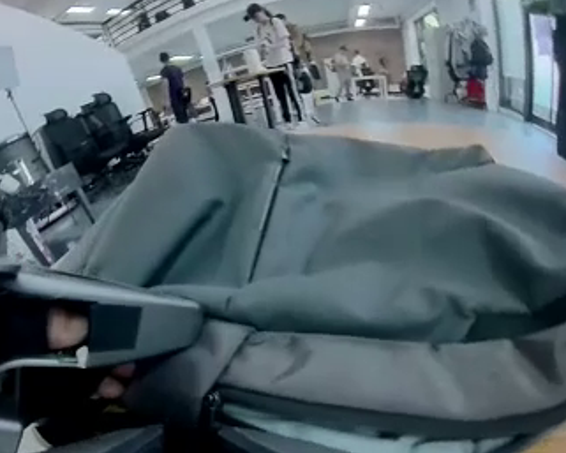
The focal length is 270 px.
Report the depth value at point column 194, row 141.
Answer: ~285 millimetres
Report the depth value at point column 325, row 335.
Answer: ~147 millimetres
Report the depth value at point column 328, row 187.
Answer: ~285 millimetres
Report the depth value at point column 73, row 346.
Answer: ~70 millimetres
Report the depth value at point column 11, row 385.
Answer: ~64 millimetres
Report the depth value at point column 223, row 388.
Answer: ~116 millimetres
